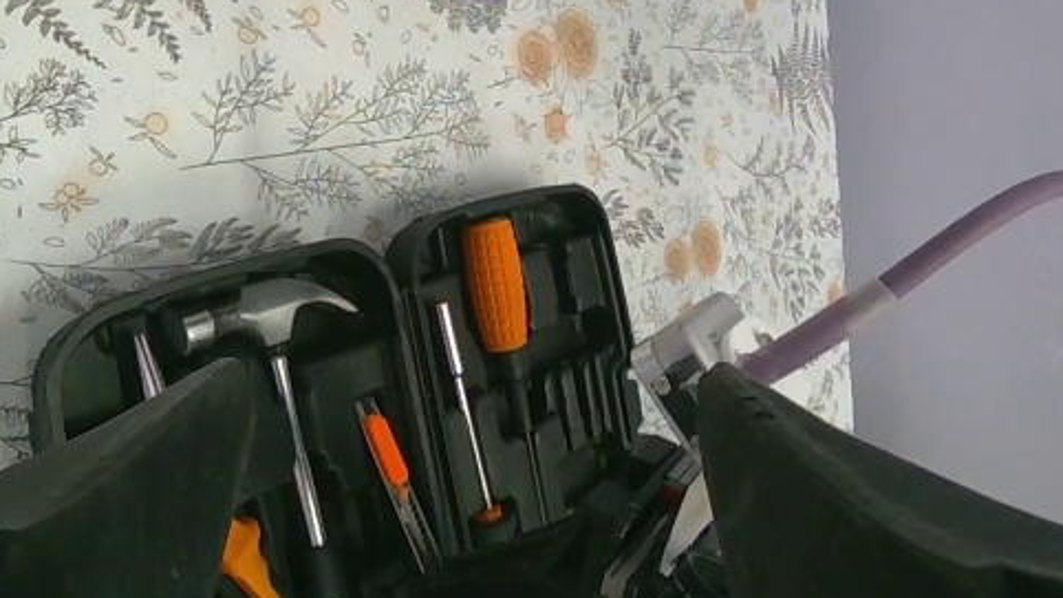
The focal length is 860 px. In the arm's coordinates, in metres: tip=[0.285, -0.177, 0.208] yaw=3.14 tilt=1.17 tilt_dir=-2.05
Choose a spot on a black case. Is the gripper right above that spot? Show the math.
Black case: at (382, 354)
Spot straight below the gripper: (63, 357)
Gap right in the image ≈ 0.120 m
Gap up in the image ≈ 0.000 m
Image right, in the arm's axes = (cos(yaw), sin(yaw)) = (cos(3.14), sin(3.14)) = (-1.000, 0.002)
Image up, in the arm's axes = (-sin(yaw), cos(yaw)) = (-0.002, -1.000)
Move = gap right × image right + gap up × image up = 0.120 × (-1.000, 0.002) + 0.000 × (-0.002, -1.000) = (-0.120, 0.000) m
Target = tip + move = (0.285, -0.177) + (-0.120, 0.000) = (0.165, -0.177) m
Distance to move = √((-0.120)² + 0.000²) = 0.120 m
Lined up (within 0.02 m)? 0.120 ≥ 0.02, so no
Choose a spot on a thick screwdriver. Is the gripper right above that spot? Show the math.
Thick screwdriver: at (490, 243)
Spot straight below the gripper: (63, 357)
Gap right in the image ≈ 0.182 m
Gap up in the image ≈ 0.050 m
Image right, in the arm's axes = (cos(yaw), sin(yaw)) = (cos(3.14), sin(3.14)) = (-1.000, 0.002)
Image up, in the arm's axes = (-sin(yaw), cos(yaw)) = (-0.002, -1.000)
Move = gap right × image right + gap up × image up = 0.182 × (-1.000, 0.002) + 0.050 × (-0.002, -1.000) = (-0.182, -0.050) m
Target = tip + move = (0.285, -0.177) + (-0.182, -0.050) = (0.103, -0.227) m
Distance to move = √((-0.182)² + (-0.050)²) = 0.189 m
Lined up (within 0.02 m)? 0.189 ≥ 0.02, so no
